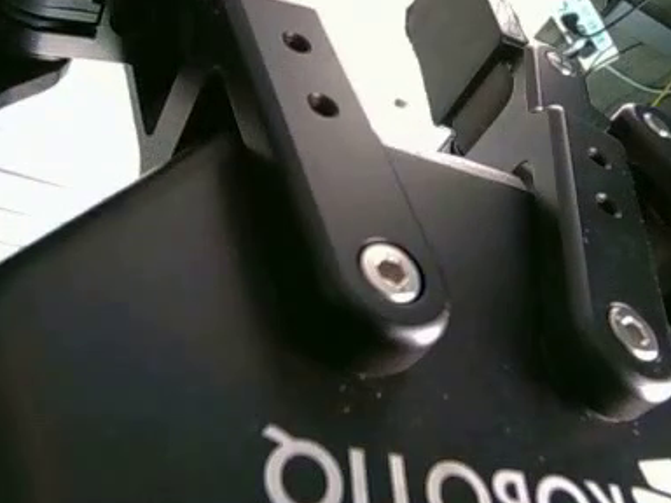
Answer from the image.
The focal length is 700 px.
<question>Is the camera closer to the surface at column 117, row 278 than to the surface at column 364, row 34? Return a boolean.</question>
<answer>true</answer>
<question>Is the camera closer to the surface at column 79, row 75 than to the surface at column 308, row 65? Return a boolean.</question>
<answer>false</answer>
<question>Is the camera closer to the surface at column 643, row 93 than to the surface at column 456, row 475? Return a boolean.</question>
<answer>false</answer>
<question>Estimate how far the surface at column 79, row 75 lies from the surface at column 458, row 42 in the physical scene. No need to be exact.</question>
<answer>About 305 millimeters.</answer>
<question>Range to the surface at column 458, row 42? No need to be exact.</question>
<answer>About 143 millimeters from the camera.</answer>
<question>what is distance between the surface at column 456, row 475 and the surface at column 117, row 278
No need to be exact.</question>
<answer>approx 37 millimeters</answer>
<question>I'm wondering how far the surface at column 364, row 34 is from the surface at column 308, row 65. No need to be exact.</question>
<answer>Roughly 288 millimeters in a straight line.</answer>
